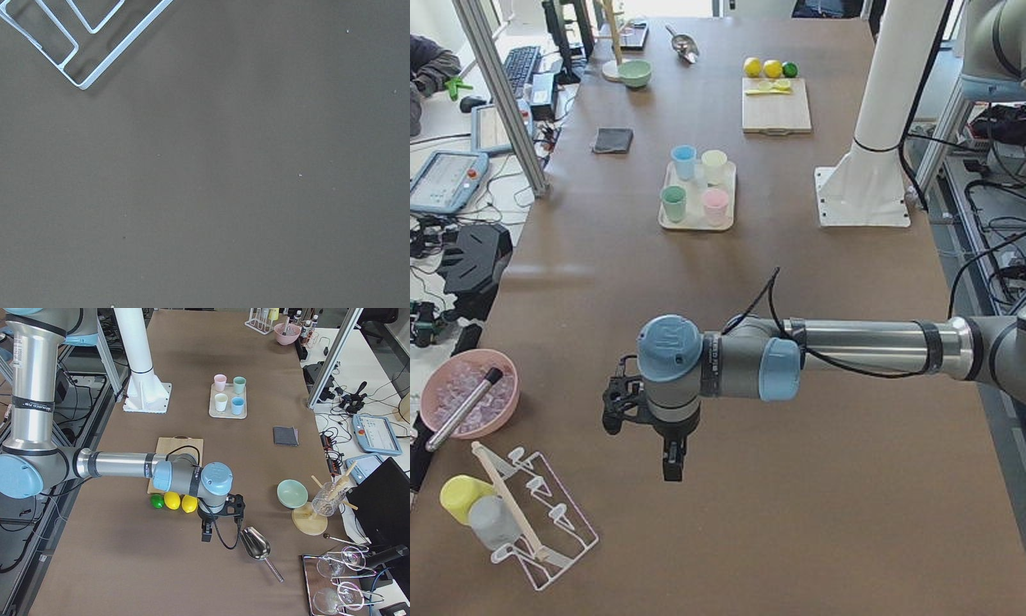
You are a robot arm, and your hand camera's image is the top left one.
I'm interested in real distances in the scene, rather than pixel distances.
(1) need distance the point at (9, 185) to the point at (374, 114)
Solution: 327 millimeters
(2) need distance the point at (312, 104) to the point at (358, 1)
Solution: 99 millimeters
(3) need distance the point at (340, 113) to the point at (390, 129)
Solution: 45 millimeters
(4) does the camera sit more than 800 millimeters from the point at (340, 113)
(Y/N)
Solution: N
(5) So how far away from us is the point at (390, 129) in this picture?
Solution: 362 millimeters
